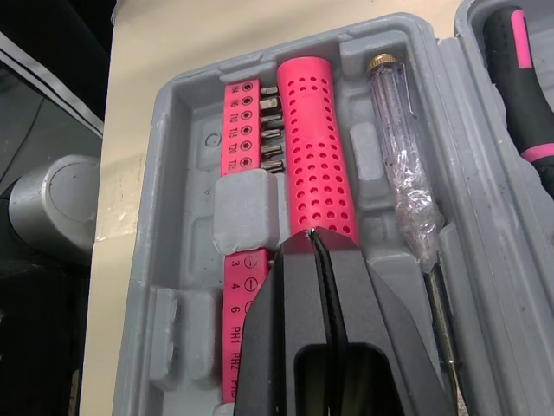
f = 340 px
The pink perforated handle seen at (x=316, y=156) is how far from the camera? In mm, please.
Roughly 122 mm from the viewpoint.

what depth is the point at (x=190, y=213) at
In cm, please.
About 14.5 cm.

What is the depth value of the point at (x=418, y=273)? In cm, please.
Looks like 10.1 cm.

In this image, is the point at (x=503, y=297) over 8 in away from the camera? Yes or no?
No.

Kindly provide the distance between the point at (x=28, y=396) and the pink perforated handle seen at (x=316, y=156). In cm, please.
Looks like 22.7 cm.

